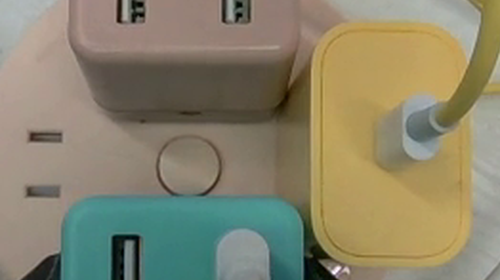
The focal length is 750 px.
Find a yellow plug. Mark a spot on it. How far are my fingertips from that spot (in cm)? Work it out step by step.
Where the fingertips would meet: pixel (183, 277), depth: about 14.9 cm
Yellow plug: pixel (373, 214), depth: about 12.7 cm
Forward = object depth - fingertip depth = 12.7 - 14.9 = -2.2 cm
Right of the fingertips: about 3.2 cm
Down from the fingertips: about -1.3 cm
Distance = sqrt(forward^2 + right^2 + down^2) = sqrt((-2.2)^2 + 3.2^2 + (-1.3)^2) = 4.1 cm
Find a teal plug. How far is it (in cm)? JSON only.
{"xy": [140, 256], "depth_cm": 12.6}
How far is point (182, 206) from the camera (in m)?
0.13
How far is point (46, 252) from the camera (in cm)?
17.0
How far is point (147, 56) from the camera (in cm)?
12.8
